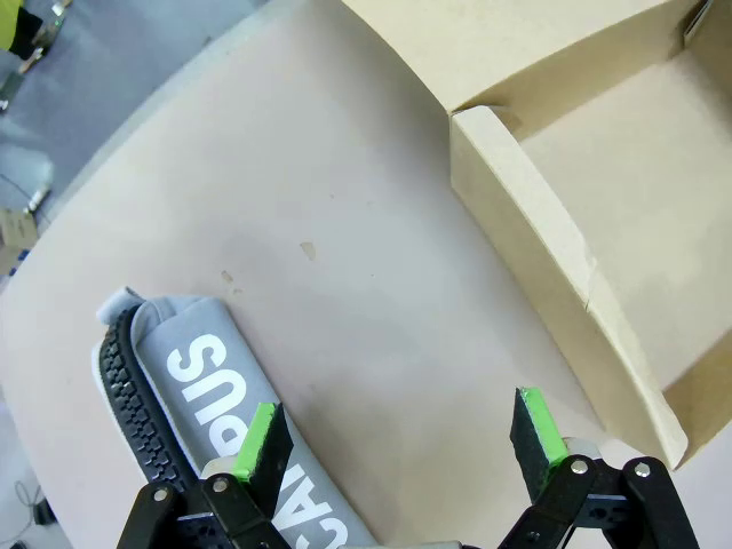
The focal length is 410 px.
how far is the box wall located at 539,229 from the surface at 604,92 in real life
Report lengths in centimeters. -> Approx. 17.1 centimeters.
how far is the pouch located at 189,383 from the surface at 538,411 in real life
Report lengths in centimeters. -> Approx. 19.3 centimeters.
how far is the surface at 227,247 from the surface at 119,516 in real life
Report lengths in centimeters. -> Approx. 24.8 centimeters.
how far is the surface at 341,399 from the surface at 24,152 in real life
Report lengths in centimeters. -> Approx. 216.7 centimeters.
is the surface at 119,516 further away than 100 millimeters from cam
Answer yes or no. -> Yes.
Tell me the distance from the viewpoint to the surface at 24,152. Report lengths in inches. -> Approx. 57.5 inches.
